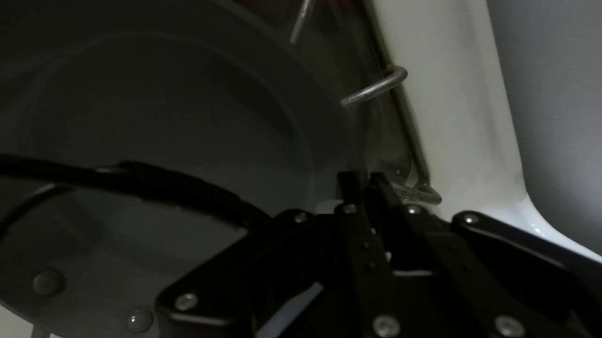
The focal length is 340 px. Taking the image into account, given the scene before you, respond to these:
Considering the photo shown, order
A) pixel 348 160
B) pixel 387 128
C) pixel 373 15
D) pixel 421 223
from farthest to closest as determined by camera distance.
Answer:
pixel 387 128, pixel 373 15, pixel 348 160, pixel 421 223

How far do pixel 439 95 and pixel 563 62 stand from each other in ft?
0.293

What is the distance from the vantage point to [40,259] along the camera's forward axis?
19.2 centimetres

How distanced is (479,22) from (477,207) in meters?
0.149

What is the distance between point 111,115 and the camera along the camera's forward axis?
18.3 centimetres

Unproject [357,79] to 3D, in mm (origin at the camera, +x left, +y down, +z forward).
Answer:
(-41, -69, 261)

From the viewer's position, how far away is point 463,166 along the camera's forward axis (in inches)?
11.20

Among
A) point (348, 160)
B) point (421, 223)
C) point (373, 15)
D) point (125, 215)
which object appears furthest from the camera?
point (373, 15)

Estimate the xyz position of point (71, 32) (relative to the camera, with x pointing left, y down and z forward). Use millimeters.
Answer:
(111, -66, 165)

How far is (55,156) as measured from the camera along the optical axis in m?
0.189

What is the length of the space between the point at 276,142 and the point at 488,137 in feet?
0.612

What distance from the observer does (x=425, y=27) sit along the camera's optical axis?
0.245 m

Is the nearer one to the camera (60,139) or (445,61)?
(60,139)

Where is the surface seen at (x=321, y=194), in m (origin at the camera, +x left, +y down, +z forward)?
(-0.011, 0.014, 0.198)

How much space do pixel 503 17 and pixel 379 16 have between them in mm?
94

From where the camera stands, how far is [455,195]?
0.292 metres

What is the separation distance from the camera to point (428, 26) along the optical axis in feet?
0.804

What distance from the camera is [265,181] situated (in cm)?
20.0

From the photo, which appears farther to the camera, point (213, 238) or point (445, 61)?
point (445, 61)

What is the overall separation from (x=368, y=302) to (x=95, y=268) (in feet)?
0.626

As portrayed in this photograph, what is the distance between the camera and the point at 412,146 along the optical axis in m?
0.280

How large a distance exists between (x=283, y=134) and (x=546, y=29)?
0.691ft

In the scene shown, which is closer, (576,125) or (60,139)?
(60,139)
